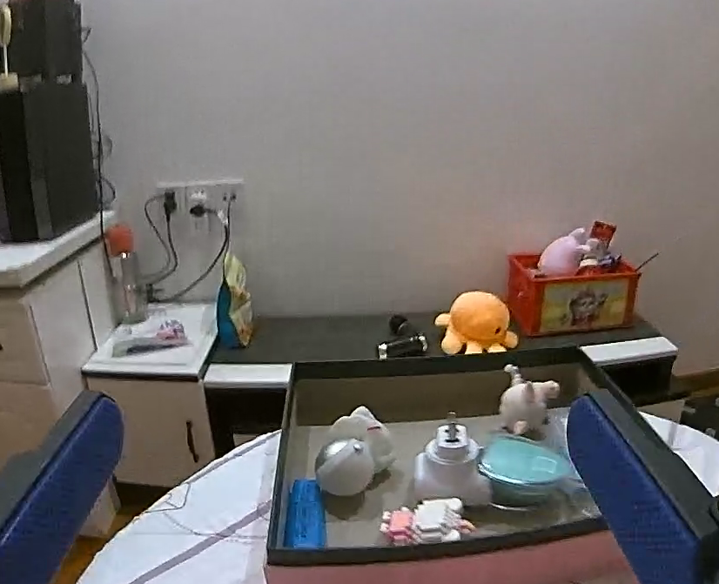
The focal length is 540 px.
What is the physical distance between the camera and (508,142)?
1.37m

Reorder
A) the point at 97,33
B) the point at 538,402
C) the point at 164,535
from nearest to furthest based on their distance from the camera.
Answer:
the point at 164,535 < the point at 538,402 < the point at 97,33

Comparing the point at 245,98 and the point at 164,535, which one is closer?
the point at 164,535

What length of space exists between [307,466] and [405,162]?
108.1 cm

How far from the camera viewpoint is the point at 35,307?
930 millimetres

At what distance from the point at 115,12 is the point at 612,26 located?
1.39m

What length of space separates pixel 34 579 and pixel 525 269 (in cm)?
137.7

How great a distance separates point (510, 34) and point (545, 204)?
1.578 ft

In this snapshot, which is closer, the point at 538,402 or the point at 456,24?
the point at 538,402

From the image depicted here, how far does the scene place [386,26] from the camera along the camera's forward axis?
1.25 meters

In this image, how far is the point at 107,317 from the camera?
1279mm

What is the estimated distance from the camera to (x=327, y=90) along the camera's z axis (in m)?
1.30

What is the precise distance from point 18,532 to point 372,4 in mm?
1395

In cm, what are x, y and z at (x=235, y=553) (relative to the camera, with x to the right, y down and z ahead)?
(-8.2, 18.0, 32.9)

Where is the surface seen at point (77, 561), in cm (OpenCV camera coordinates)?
(-66.8, 67.6, 105.7)

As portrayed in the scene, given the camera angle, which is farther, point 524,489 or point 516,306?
point 516,306

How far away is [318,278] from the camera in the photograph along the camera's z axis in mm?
1468

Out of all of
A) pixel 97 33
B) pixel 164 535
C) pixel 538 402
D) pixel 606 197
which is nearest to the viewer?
pixel 164 535

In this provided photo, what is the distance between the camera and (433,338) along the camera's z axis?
51.77 inches

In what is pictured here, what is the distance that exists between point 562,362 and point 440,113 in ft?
3.27

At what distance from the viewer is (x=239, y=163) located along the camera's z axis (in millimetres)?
1350

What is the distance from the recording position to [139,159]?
1.33 m

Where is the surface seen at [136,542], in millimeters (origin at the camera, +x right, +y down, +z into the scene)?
(-154, 181, 327)
